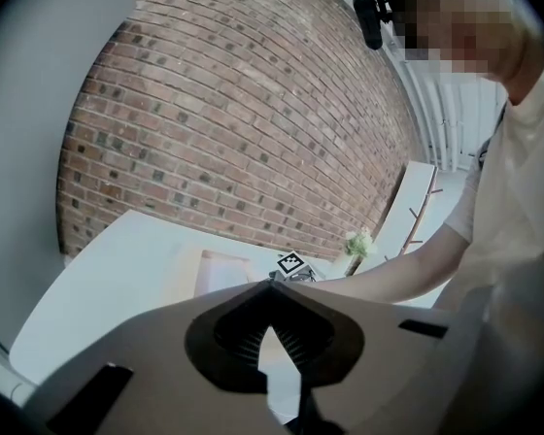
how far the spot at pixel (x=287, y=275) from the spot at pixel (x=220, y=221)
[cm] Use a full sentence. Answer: As the crow flies, the spot at pixel (x=287, y=275) to the spot at pixel (x=220, y=221) is 43.5 cm.
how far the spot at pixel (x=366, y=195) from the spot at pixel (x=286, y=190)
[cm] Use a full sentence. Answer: As the crow flies, the spot at pixel (x=366, y=195) to the spot at pixel (x=286, y=190) is 74.8 cm.
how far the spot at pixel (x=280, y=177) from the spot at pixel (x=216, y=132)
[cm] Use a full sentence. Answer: As the crow flies, the spot at pixel (x=280, y=177) to the spot at pixel (x=216, y=132) is 33.9 cm.
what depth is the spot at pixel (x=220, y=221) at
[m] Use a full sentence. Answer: The camera sees the spot at pixel (x=220, y=221) at a depth of 0.635 m.
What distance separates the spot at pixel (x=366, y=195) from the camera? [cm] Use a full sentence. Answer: The camera sees the spot at pixel (x=366, y=195) at a depth of 103.2 cm.
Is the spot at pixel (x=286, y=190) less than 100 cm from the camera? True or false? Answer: true
